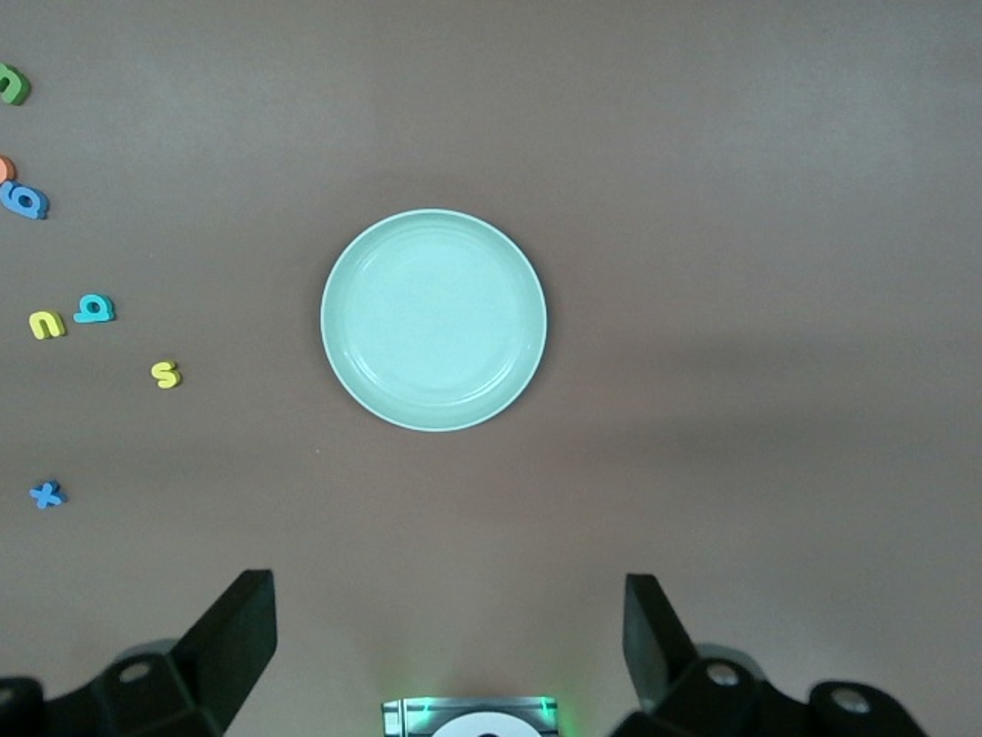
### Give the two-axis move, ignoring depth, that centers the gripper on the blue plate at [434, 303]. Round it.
0.04 m left and 0.08 m up.

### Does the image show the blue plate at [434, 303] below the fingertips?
No.

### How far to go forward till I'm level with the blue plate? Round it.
0.39 m.

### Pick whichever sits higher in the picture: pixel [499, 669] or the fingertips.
The fingertips.

